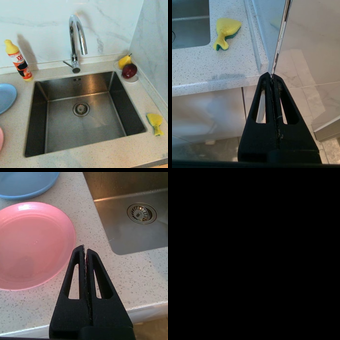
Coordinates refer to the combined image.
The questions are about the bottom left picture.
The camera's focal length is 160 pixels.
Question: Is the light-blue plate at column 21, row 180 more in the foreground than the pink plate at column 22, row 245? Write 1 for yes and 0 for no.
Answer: 0

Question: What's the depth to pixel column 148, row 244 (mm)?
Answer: Approximately 570 mm.

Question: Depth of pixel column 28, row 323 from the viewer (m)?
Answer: Approximately 0.234 m.

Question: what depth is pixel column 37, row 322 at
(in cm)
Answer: Approximately 23.5 cm.

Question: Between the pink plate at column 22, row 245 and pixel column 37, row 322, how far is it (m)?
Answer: Approximately 0.147 m.

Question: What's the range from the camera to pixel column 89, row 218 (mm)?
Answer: Approximately 353 mm.

